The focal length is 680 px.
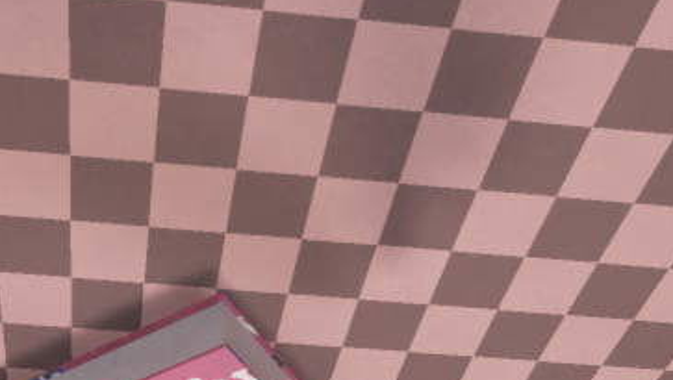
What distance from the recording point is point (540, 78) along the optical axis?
13.8cm

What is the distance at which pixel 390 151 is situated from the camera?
142 millimetres

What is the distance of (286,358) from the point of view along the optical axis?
0.175 meters

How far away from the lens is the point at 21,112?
12.2cm

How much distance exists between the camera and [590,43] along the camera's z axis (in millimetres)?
136

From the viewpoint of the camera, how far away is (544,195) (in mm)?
156
